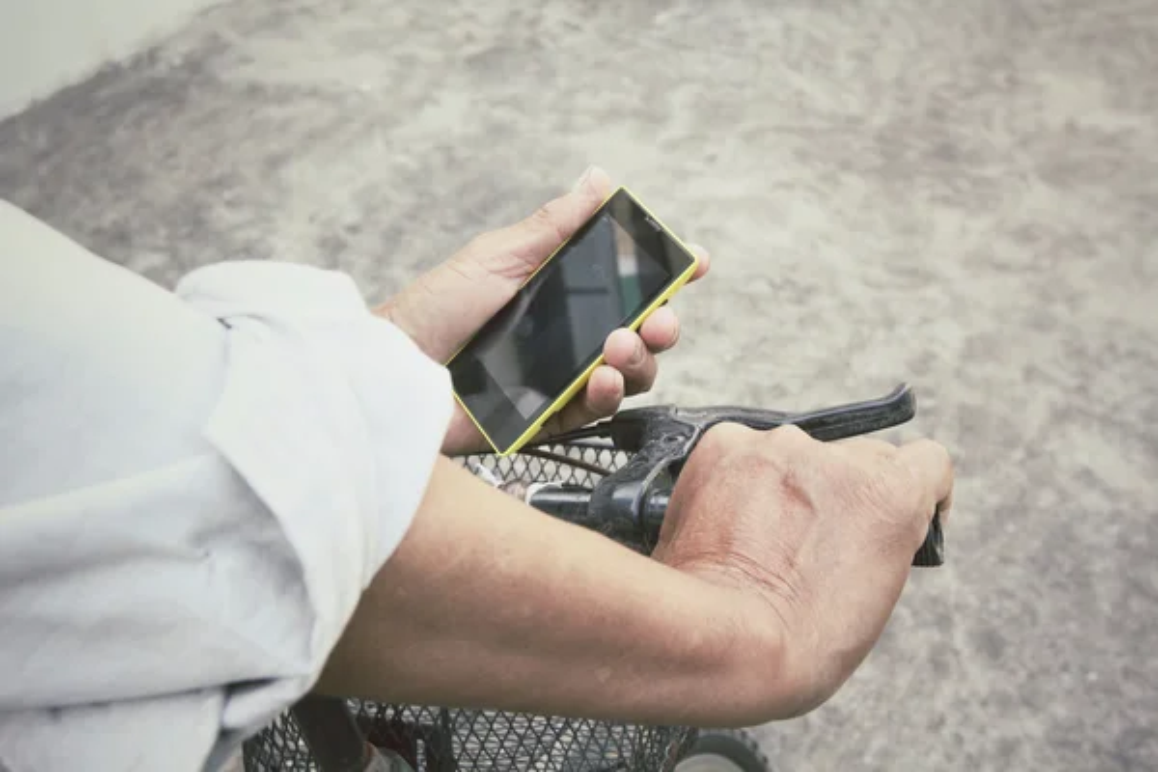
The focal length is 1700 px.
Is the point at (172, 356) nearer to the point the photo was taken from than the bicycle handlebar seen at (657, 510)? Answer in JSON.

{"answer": true}

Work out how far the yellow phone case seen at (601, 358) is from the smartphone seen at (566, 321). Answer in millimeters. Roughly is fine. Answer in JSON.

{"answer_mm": 27}

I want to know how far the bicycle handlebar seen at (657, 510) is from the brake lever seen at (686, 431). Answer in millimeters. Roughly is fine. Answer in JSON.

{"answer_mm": 56}

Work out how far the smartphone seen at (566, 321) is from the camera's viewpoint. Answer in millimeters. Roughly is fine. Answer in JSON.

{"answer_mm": 786}

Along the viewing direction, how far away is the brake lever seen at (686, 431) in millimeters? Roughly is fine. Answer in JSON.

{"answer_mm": 694}

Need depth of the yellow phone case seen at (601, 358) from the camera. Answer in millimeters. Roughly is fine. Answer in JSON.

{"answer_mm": 772}

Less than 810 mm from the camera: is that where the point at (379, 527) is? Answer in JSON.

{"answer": true}

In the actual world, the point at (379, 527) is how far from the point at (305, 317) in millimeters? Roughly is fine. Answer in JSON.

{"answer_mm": 66}

